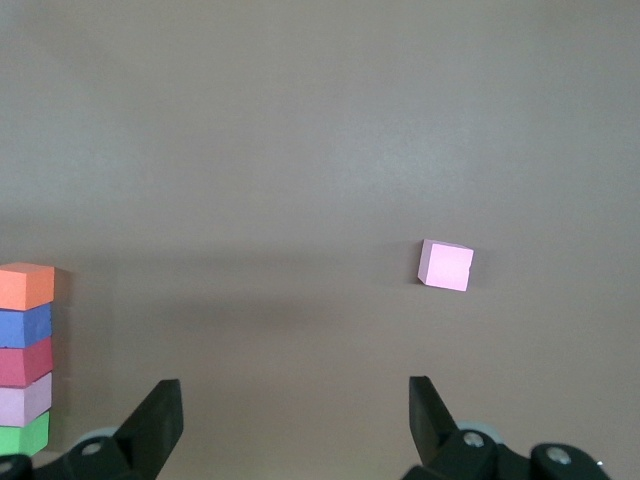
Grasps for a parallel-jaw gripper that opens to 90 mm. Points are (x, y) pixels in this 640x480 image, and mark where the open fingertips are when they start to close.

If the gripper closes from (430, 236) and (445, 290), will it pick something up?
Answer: Yes

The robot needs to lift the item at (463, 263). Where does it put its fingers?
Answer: [[435, 290], [450, 236]]

